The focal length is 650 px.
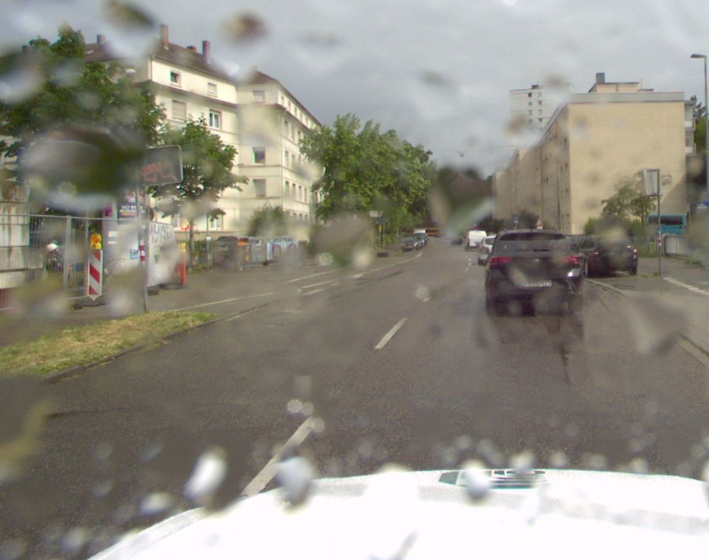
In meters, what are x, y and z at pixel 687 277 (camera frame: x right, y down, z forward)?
(9.89, 0.01, 17.82)

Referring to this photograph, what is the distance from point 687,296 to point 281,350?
8890 mm

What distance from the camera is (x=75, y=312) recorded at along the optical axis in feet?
48.2

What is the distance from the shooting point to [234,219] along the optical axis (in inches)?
2505

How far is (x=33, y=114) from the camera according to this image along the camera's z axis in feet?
78.2

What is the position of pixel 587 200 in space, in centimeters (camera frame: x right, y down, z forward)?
(2457, -815, 6462)

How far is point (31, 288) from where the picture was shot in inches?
711

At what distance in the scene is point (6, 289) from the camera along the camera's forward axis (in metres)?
17.8

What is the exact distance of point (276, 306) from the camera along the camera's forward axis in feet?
50.2

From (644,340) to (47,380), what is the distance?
7022 mm

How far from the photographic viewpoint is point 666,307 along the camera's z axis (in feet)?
36.4

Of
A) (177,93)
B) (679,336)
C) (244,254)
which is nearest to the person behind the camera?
(679,336)

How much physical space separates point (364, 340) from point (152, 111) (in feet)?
65.6

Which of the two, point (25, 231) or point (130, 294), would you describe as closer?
point (25, 231)

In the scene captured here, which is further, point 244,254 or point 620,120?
point 620,120

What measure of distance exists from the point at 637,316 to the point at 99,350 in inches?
315

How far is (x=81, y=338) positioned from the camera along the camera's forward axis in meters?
10.5

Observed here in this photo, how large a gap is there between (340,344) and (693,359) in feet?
15.2

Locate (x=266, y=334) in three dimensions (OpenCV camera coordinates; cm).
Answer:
(-127, 81, 1074)

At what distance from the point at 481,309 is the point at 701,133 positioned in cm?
6869

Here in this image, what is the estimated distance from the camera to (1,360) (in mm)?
9226

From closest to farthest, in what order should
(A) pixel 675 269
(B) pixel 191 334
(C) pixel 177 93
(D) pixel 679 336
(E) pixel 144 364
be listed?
1. (D) pixel 679 336
2. (E) pixel 144 364
3. (B) pixel 191 334
4. (A) pixel 675 269
5. (C) pixel 177 93

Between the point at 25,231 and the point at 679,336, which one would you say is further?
the point at 25,231
